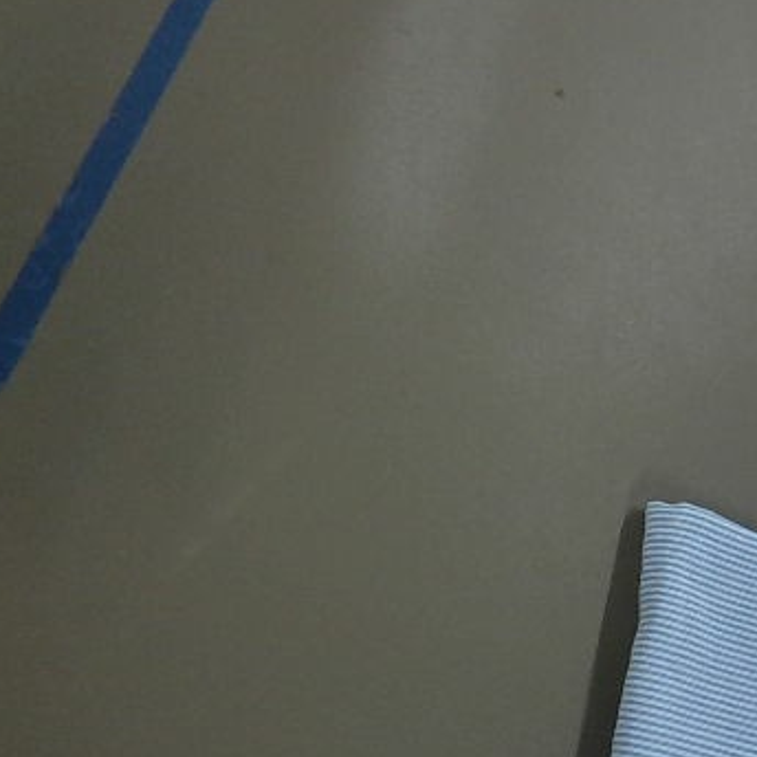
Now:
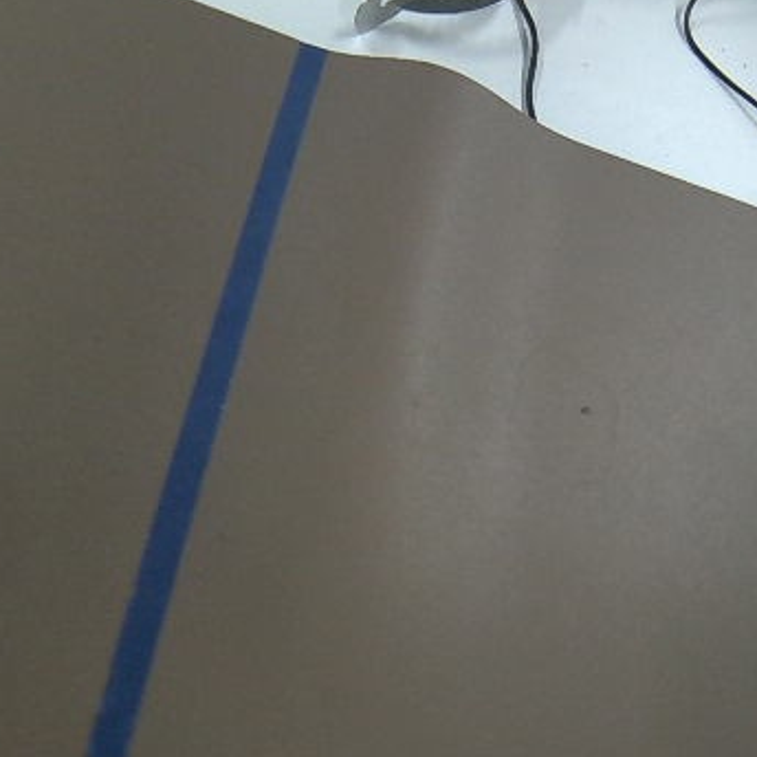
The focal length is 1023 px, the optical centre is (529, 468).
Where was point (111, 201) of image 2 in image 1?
out of view
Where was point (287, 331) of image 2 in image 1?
out of view
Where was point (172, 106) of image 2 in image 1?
out of view
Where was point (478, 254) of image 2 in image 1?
out of view
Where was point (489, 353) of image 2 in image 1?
[480, 12]
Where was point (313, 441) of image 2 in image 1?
[300, 37]
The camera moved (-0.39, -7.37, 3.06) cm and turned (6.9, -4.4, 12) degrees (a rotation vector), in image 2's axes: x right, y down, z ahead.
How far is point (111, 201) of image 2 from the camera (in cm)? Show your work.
In image 1: out of view, so can't triangulate
Depth by eye ≈ 32.3 cm
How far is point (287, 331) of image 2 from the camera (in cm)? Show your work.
In image 1: out of view, so can't triangulate
Depth by eye ≈ 32.6 cm
